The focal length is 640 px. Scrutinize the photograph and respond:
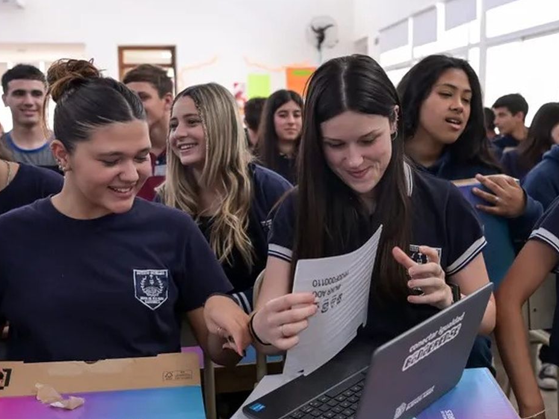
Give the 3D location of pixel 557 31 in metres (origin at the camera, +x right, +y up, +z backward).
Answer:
(2.16, 1.39, -4.84)

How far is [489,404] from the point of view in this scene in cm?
97

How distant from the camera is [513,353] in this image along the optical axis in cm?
137

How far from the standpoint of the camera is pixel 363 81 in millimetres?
1222

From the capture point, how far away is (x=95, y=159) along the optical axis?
127 cm

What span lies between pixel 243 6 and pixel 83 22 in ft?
7.91

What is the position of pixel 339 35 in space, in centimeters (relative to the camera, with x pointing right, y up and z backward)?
(99, 284, -1046)

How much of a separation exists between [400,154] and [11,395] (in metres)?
0.83

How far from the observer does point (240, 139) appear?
208cm

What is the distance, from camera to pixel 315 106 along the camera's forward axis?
126 cm

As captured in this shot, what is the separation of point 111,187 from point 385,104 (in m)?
0.56

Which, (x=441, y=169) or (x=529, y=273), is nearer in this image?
(x=529, y=273)

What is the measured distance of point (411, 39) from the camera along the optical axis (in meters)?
8.13

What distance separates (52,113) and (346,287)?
0.76 meters

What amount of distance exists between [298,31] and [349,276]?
9.70 metres

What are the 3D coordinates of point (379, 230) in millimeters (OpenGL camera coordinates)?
(169, -36, -1063)

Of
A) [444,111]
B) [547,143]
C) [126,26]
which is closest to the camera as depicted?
[444,111]

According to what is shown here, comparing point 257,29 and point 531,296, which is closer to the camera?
point 531,296

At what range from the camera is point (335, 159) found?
4.13ft

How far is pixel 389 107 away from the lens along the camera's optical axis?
1251 mm

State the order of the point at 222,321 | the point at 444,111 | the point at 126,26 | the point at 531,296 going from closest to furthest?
the point at 222,321 → the point at 531,296 → the point at 444,111 → the point at 126,26

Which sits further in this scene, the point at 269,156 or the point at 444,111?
the point at 269,156

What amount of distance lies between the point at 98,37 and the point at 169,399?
968cm
